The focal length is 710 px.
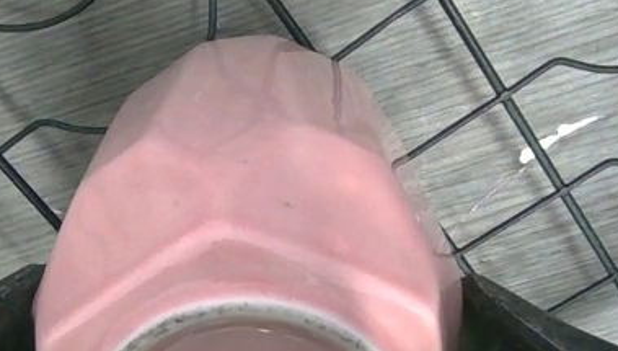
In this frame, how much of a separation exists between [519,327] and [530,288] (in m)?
0.145

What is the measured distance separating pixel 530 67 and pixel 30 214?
16.7 cm

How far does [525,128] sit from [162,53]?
0.361 ft

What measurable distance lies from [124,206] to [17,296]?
0.035 m

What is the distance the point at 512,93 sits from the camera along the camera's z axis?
21.0 centimetres

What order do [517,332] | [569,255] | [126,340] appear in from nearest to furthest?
1. [126,340]
2. [517,332]
3. [569,255]

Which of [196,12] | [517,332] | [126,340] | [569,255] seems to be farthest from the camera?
[569,255]

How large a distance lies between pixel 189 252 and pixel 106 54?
0.136 metres

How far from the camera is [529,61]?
220 mm

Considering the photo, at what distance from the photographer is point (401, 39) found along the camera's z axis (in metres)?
0.216

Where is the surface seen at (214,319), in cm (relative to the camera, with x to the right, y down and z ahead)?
(-1.2, 1.9, 9.0)

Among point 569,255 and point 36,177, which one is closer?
point 36,177

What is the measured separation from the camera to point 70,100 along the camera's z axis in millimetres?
217

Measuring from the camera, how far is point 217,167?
105mm

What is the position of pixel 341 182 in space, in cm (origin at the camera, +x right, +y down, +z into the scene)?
(0.5, 0.1, 10.7)

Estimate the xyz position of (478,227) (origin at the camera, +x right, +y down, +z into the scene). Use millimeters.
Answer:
(57, 18, 241)

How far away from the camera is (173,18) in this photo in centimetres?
21.1

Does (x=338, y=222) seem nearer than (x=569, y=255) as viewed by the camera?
Yes

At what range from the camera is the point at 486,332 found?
12.8 centimetres

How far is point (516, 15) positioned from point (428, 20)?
0.085ft

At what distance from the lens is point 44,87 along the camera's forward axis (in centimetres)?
21.5

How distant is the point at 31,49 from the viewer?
0.691 ft
